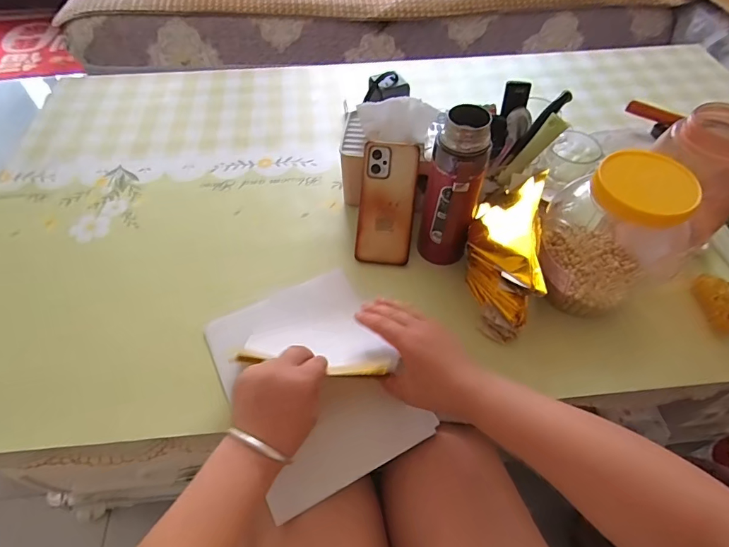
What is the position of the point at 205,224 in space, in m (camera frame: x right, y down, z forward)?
(-0.247, -0.077, 0.667)

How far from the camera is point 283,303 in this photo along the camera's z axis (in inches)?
21.89

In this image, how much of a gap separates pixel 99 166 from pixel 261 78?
0.368 m

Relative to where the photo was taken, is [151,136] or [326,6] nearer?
[151,136]

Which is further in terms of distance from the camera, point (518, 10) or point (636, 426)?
point (518, 10)

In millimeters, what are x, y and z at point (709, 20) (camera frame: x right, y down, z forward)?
(973, -714, 1206)

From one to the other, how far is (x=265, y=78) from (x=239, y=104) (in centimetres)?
10.3

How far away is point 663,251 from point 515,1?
1095 millimetres

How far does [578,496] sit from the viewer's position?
343 mm

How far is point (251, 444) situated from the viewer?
0.377 meters

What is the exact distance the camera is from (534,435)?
1.205 ft

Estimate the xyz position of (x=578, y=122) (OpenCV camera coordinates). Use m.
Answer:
(0.419, -0.295, 0.837)

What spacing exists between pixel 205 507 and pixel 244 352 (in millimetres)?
183

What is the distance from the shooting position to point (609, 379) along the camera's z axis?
1.807 ft

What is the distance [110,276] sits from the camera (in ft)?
1.967

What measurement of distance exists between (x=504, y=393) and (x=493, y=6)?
50.33 inches

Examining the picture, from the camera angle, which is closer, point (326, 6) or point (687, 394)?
point (687, 394)

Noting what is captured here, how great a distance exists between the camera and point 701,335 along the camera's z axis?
540mm

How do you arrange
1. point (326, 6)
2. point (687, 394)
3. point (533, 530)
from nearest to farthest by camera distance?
point (533, 530)
point (687, 394)
point (326, 6)

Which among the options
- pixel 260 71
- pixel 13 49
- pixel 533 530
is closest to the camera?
pixel 533 530

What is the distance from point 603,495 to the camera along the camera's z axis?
0.326 metres

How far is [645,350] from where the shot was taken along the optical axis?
54.0cm

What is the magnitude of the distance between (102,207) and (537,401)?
680 mm
